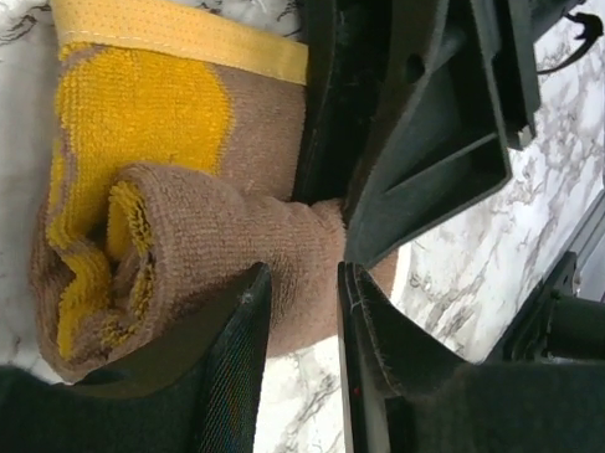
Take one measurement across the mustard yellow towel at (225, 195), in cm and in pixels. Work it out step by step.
Actual span: about 9.3 cm
Edges: (49, 182), (338, 204)
Span in the image = sqrt((338 - 49)^2 + (204 - 182)^2) = 290 px
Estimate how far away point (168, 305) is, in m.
0.129
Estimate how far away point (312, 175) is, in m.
0.205
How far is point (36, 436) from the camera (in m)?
0.035
